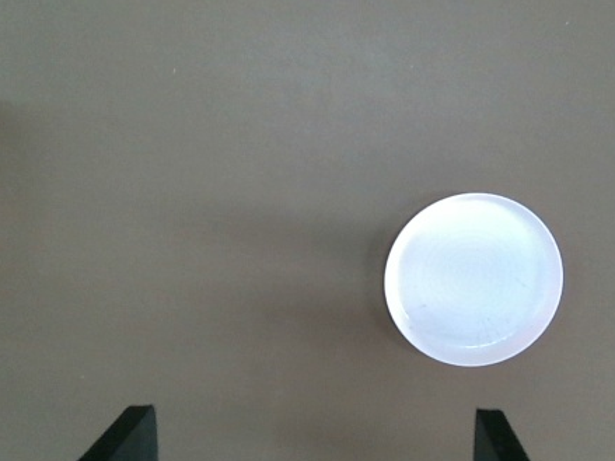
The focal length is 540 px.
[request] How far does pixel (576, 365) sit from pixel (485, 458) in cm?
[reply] 51.2 centimetres.
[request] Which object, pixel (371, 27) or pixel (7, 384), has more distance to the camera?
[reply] Pixel (7, 384).
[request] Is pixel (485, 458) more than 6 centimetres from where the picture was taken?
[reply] Yes.
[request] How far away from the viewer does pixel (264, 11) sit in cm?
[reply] 54.8 centimetres.
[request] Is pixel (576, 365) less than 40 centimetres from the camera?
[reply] No.
